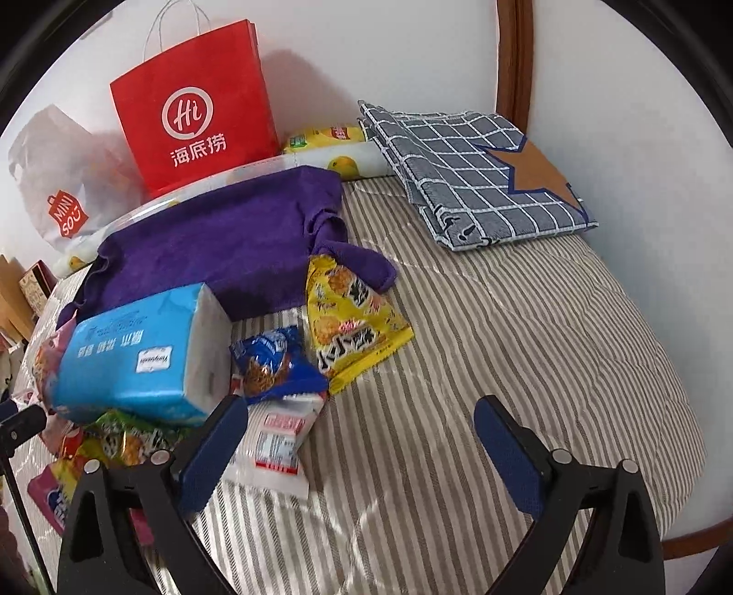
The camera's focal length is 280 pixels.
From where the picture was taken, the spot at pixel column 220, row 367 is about 17.0 cm away.
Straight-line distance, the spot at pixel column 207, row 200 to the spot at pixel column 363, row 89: 34.1 cm.
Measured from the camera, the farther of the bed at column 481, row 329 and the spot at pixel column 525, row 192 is the spot at pixel column 525, row 192.
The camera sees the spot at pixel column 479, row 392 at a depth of 17.0 cm.
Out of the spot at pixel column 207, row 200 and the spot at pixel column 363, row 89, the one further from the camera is the spot at pixel column 363, row 89.
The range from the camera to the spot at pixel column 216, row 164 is 33.6 cm.
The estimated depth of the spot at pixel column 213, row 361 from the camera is 16.2 cm.
